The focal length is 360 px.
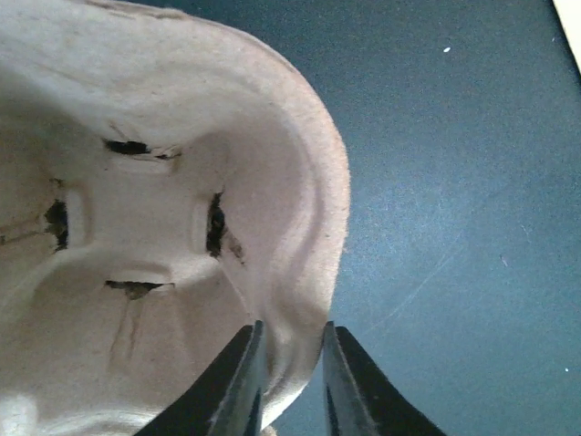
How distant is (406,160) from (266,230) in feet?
0.28

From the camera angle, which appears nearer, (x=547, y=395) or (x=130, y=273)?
(x=130, y=273)

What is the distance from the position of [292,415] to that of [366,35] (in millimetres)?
187

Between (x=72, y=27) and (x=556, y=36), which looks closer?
(x=72, y=27)

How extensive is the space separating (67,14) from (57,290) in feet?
0.28

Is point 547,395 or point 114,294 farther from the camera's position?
point 547,395

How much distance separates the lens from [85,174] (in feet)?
0.38

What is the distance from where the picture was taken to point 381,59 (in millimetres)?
139

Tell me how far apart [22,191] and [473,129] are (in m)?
0.17

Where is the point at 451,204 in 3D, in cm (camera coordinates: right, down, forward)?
(7.4, -0.6, 16.4)

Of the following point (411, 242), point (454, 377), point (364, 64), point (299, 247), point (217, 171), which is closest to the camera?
point (299, 247)

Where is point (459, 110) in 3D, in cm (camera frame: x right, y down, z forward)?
(7.1, -4.5, 15.0)

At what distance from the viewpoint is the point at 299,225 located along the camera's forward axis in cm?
8.6

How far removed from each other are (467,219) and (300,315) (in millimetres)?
117

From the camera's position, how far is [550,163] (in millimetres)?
165

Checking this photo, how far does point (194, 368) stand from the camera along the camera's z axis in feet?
0.36

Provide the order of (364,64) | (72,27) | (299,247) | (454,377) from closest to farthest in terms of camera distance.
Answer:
1. (72,27)
2. (299,247)
3. (364,64)
4. (454,377)

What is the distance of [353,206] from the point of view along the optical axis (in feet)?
0.52

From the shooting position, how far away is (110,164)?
4.53 inches

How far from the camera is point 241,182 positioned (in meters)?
0.11

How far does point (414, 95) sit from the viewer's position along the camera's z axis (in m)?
0.15

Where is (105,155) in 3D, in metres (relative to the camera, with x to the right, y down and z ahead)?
(-0.059, -0.020, 0.113)
